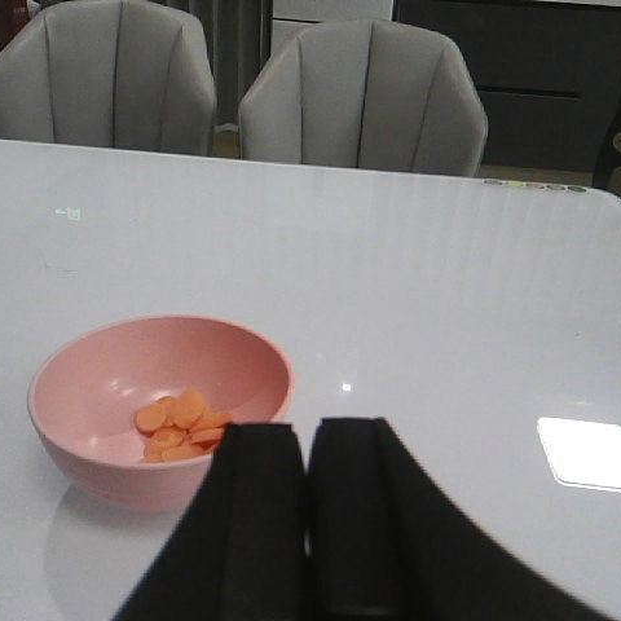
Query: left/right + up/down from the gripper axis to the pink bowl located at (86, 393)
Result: 4.8 inches to the left; 4.3 inches down
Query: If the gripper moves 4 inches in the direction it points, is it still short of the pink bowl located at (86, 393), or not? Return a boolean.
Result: True
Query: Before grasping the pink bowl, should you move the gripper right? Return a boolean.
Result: False
